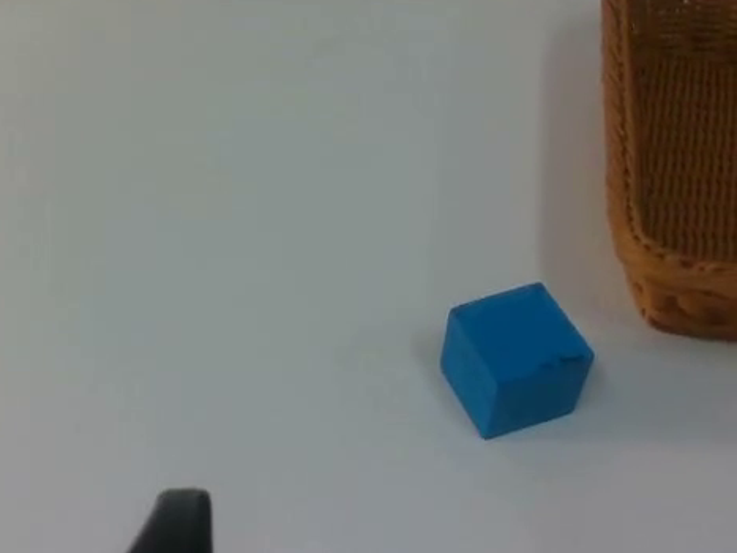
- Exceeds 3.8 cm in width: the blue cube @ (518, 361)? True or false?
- True
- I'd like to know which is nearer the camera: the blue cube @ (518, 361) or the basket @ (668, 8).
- The blue cube
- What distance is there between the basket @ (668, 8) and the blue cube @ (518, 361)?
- 33.3 cm
